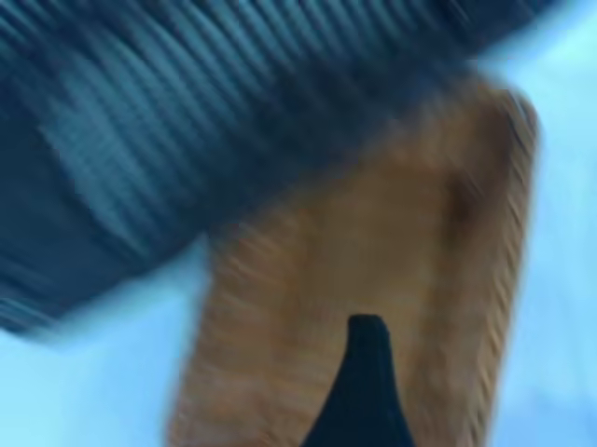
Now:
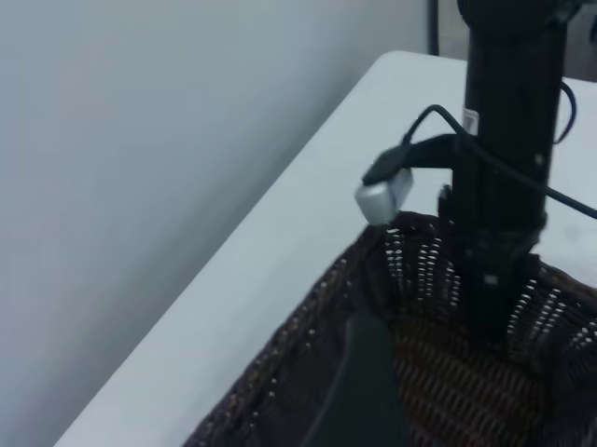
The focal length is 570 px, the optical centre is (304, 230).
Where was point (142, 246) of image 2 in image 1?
out of view
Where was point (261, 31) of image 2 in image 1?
out of view
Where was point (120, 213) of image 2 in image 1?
out of view
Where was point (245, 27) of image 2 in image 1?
out of view
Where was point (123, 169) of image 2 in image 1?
out of view
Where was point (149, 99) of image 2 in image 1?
out of view
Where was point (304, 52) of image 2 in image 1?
out of view
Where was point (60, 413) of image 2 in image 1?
out of view
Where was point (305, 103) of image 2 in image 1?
out of view
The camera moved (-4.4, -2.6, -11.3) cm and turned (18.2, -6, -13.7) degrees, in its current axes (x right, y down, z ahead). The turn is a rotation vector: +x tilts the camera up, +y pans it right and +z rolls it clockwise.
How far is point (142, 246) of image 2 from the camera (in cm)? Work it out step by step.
Same point in image 1: out of view, so can't triangulate
Estimated depth ≈ 75.0 cm
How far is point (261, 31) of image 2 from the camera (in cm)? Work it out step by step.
Same point in image 1: out of view, so can't triangulate
Estimated depth ≈ 77.6 cm
